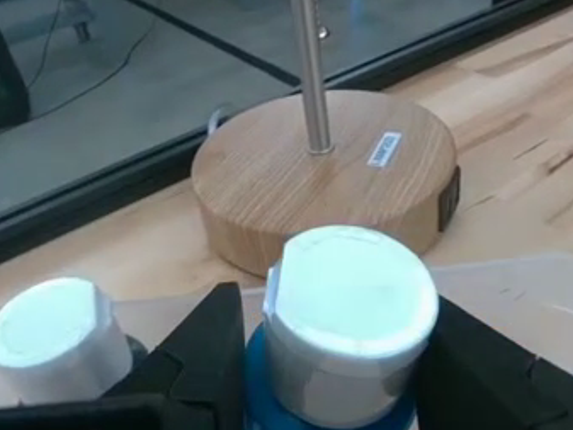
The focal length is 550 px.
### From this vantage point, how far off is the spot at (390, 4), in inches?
That's 121.6 inches.

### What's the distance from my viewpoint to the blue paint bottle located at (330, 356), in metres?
Around 0.080 metres.

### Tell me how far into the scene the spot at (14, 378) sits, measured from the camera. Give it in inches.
The spot at (14, 378) sits about 4.7 inches away.

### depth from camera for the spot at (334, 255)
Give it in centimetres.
I'd estimate 9.2 centimetres.

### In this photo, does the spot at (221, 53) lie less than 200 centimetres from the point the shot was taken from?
no

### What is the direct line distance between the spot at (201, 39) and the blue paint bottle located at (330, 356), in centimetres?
About 320.3 centimetres.

